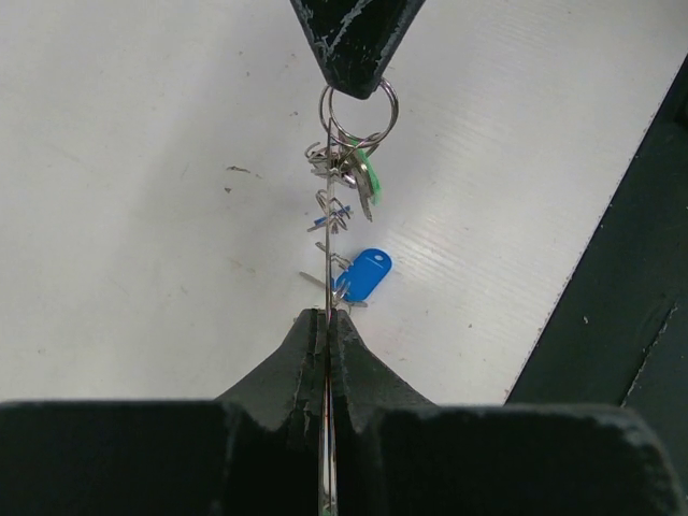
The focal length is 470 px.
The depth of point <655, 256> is 29.2 cm.
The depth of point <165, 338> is 33.7 cm.
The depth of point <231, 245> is 33.3 cm.
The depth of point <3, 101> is 36.8 cm.
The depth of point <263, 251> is 32.9 cm.
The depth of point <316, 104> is 32.8 cm.
